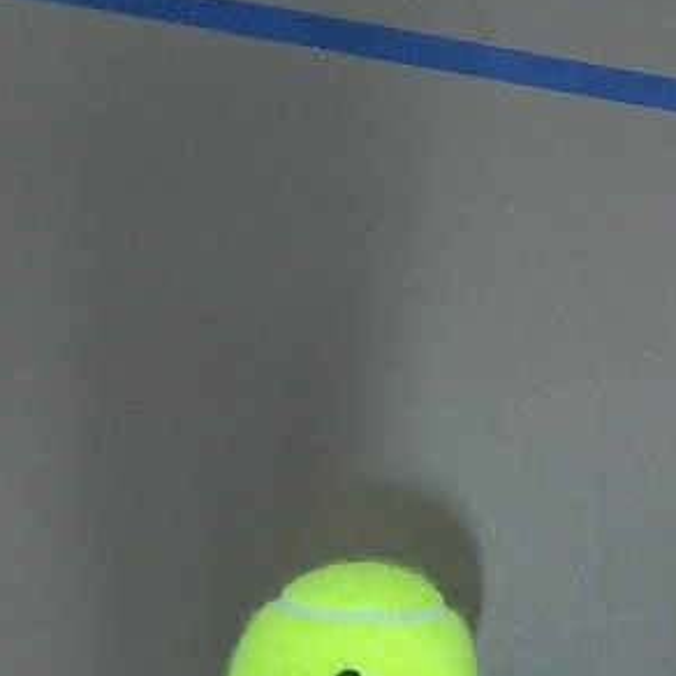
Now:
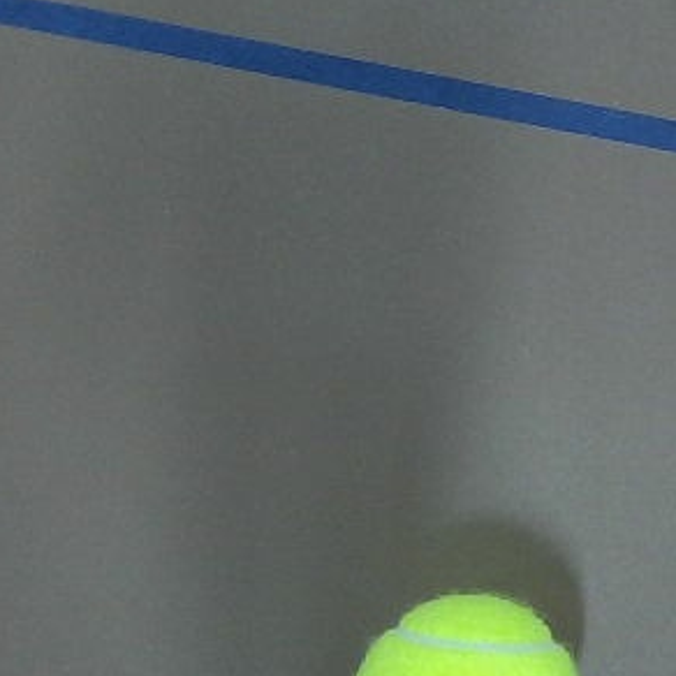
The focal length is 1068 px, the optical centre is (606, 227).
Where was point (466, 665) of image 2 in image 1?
[347, 636]
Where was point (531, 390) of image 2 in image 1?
[421, 346]
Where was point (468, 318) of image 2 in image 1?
[352, 272]
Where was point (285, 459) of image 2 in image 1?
[158, 426]
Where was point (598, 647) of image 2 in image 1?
[498, 614]
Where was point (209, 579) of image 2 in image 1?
[79, 556]
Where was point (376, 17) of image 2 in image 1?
out of view
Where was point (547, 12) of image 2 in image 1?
out of view
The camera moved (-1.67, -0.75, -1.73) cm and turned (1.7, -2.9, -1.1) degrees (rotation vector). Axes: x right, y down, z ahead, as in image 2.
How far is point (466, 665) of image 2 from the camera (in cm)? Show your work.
Same point in image 1: (347, 636)
Lens distortion: small
Without the rotation = (347, 636) rotated by (-1.7, 2.9, 1.1) degrees = (393, 663)
Disparity in x = 393 − 466 = -73 px
Pixels from centre = 393 − 606 = -213 px
Depth = (focal length × move right − pixels from centre × move ahead) / disparity = (1068 × (-1.67) − (-213) × (-1.73)) / (-73) = (-1783.56 − 368.49) / (-73) = -2152.05 / (-73) = 29.5 cm
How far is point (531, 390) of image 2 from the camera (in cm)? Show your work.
Same point in image 1: (421, 346)
Lens distortion: small
Without the rotation = (421, 346) rotated by (-1.7, 2.9, 1.1) degrees = (473, 374)
Disparity in x = 473 − 531 = -58 px
Pixels from centre = 473 − 606 = -133 px
Depth = (focal length × move right − pixels from centre × move ahead) / disparity = (1068 × (-1.67) − (-133) × (-1.73)) / (-58) = (-1783.56 − 230.09) / (-58) = -2013.65 / (-58) = 34.7 cm
